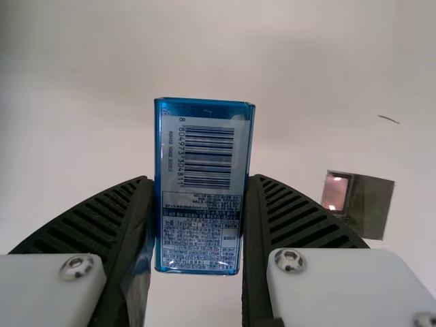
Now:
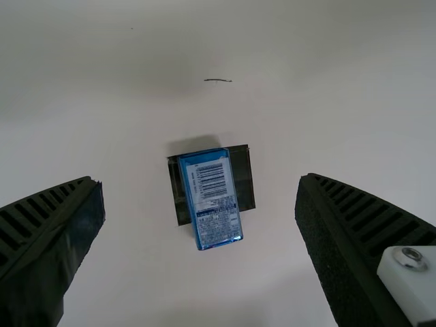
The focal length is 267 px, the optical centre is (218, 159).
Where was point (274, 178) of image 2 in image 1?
[406, 219]
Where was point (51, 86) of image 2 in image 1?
[263, 85]
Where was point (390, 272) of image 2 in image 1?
on the gripper
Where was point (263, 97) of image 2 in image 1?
[420, 145]
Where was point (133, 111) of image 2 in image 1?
[316, 124]
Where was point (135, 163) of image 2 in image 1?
[301, 167]
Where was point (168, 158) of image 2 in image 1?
[328, 172]
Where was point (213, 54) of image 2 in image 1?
[392, 98]
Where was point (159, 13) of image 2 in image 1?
[362, 53]
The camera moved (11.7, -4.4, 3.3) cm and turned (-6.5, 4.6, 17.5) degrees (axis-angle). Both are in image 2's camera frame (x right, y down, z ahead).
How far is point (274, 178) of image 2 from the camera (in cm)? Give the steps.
Same point in image 1: (406, 219)
Lens distortion: small
Corrected for the turn = (406, 219) rotated by (6.5, -4.6, -17.5) degrees = (379, 134)
Parallax in x = 379 − 274 = 105 px
Pixels from centre = 379 − 218 = 161 px
Depth = (focal length × move right − pixels from centre × move ahead) / parallax = (267 × 11.7 − 161 × 3.3) / 105 = (3123.9 − 531.3) / 105 = 2592.6 / 105 = 24.7 cm
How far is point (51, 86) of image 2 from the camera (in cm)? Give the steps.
Same point in image 1: (263, 85)
Lens distortion: small
Corrected for the turn = (263, 85) rotated by (6.5, -4.6, -17.5) degrees = (213, 45)
Parallax in x = 213 − 51 = 162 px
Pixels from centre = 213 − 218 = -5 px
Depth = (focal length × move right − pixels from centre × move ahead) / parallax = (267 × 11.7 − (-5) × 3.3) / 162 = (3123.9 − (-16.5)) / 162 = 3140.4 / 162 = 19.4 cm
